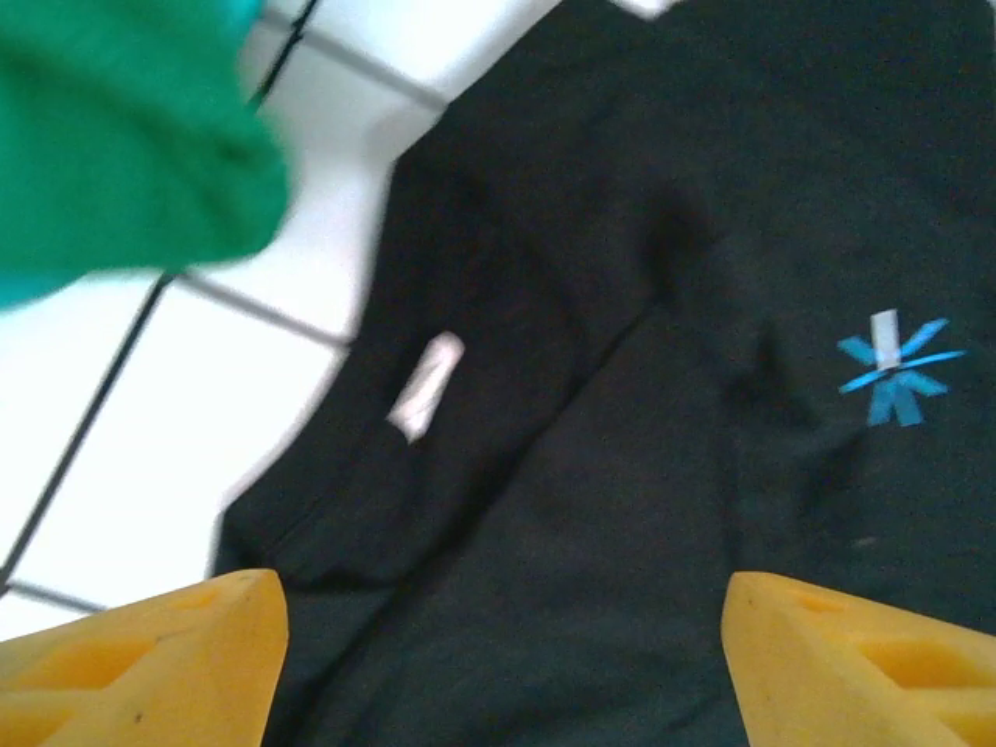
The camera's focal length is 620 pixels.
In a straight line, how far is the pale label seen at (424, 386) from the fingertips, in cm?

12.3

